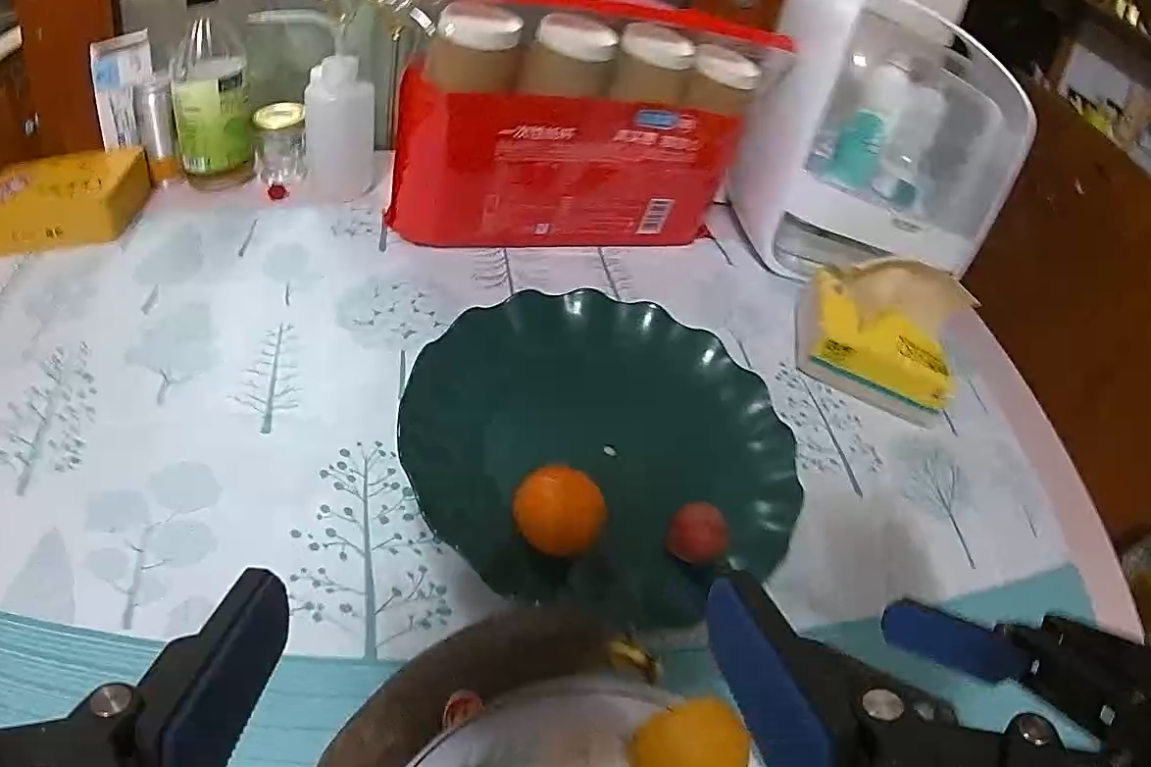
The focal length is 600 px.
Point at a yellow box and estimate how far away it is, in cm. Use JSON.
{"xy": [82, 197], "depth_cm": 40.8}
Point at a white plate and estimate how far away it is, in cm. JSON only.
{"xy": [551, 746], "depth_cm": 24.6}
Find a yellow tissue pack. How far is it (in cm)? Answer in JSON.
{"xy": [873, 322], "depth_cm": 39.4}
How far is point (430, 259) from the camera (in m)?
0.463
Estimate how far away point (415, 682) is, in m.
0.225
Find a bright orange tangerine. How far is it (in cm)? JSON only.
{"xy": [556, 507], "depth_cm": 28.4}
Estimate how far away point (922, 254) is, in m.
0.448
